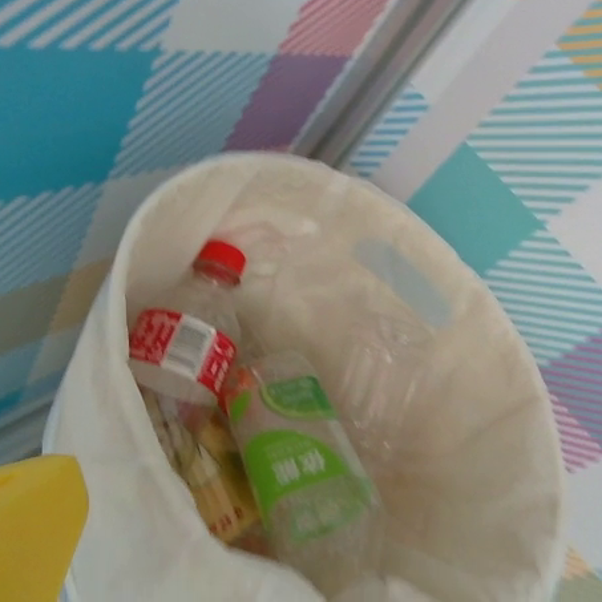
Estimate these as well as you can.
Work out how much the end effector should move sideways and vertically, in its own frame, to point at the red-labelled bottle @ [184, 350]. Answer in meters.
0.085 to the left; 0.082 down
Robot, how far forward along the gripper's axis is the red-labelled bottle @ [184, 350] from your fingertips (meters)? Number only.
0.169
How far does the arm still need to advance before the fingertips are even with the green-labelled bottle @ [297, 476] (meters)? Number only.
0.124
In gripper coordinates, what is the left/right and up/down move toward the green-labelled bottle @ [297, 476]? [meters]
0.023 to the left; 0.128 down
